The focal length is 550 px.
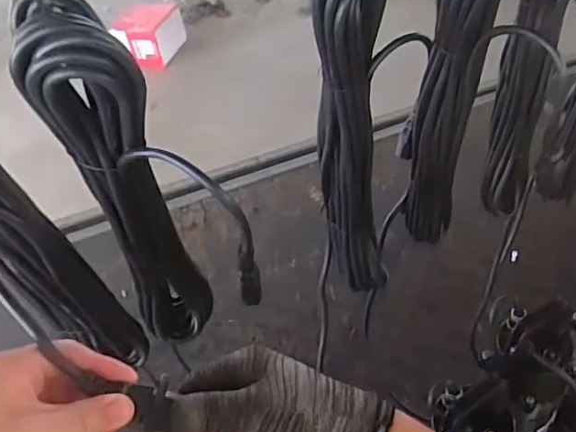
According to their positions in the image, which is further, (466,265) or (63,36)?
(466,265)

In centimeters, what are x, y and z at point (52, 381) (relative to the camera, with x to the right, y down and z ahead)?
(-15.4, 11.1, 38.2)

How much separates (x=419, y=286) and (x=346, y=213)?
0.540 metres

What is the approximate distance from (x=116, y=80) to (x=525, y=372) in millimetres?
509

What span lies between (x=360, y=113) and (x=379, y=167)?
0.791 meters

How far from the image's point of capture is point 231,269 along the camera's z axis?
111.7cm

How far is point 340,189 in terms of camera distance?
538 mm

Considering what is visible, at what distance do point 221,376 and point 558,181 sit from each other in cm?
50.8

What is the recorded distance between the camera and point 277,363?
1.291ft

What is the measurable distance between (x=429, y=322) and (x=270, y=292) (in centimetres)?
31.3

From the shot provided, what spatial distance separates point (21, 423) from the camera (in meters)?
0.333

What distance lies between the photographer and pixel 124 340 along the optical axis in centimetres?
56.5

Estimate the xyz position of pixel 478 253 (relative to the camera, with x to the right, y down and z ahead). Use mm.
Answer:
(394, 77, 1094)

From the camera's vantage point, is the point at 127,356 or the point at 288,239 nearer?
the point at 127,356

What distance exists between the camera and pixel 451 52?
0.472 meters

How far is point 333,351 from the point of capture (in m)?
0.988

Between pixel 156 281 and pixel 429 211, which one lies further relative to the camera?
pixel 429 211

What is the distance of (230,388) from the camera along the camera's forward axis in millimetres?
384

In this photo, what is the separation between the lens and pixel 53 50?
34.1 centimetres

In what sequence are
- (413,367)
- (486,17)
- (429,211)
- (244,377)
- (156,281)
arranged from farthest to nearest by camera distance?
(413,367) > (429,211) > (156,281) > (486,17) > (244,377)

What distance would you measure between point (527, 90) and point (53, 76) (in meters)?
0.434

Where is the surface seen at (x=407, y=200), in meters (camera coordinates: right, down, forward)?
(0.142, -0.017, 0.643)

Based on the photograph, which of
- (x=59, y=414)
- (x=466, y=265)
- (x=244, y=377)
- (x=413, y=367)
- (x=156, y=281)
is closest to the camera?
(x=59, y=414)
